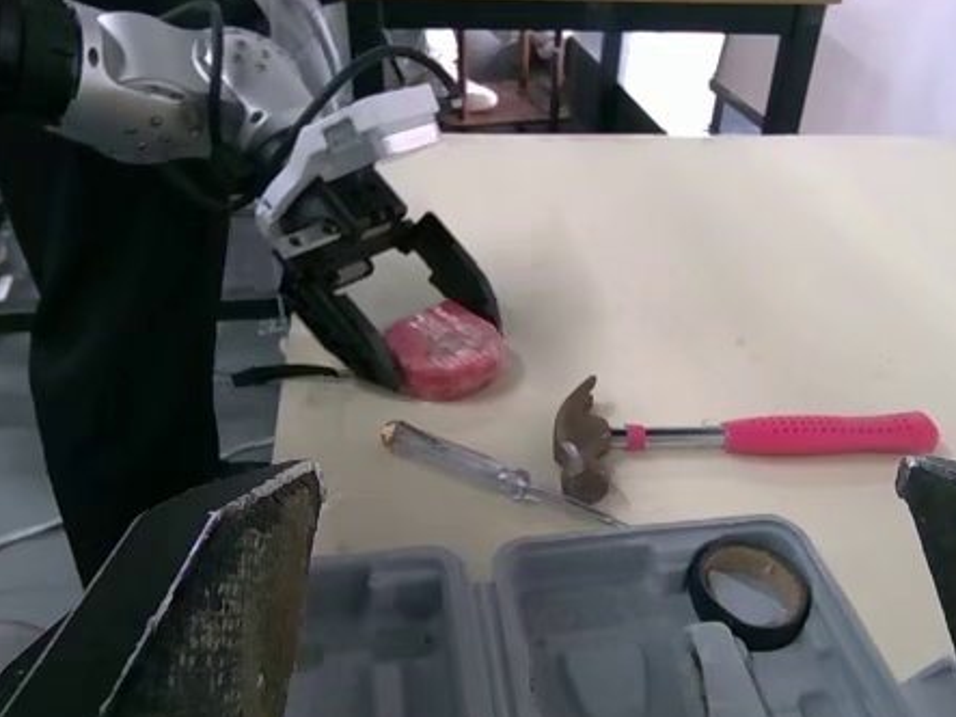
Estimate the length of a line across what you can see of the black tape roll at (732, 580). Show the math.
True span ≈ 4.4 cm
Opposite edges: (693, 557), (804, 624)
Span in the image = √((804 - 693)² + (624 - 557)²) = 130 px
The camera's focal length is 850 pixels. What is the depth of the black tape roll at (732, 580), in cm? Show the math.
Depth = focal length · true span / span in the image = 850 · 4.4 / 130 = 28.8 cm
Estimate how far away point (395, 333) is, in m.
0.42
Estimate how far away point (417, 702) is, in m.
0.26
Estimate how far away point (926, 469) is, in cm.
9.8
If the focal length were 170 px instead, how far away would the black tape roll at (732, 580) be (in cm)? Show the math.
Depth = focal length · true span / span in the image = 170 · 4.4 / 130 = 5.8 cm
